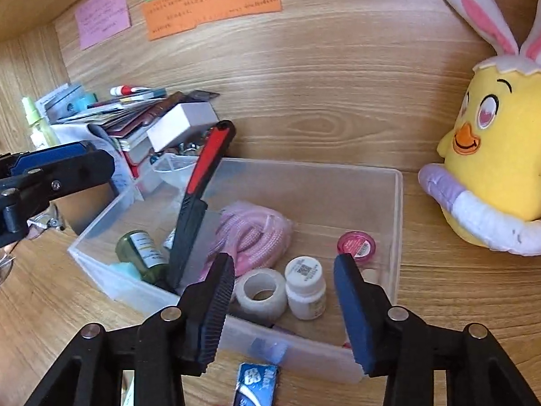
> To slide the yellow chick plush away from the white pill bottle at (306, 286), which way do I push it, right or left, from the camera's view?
Right.
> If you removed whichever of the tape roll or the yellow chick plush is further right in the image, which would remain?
The tape roll.
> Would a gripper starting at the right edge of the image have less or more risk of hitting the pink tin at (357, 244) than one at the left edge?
More.
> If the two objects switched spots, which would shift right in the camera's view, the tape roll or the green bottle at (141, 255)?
The green bottle.
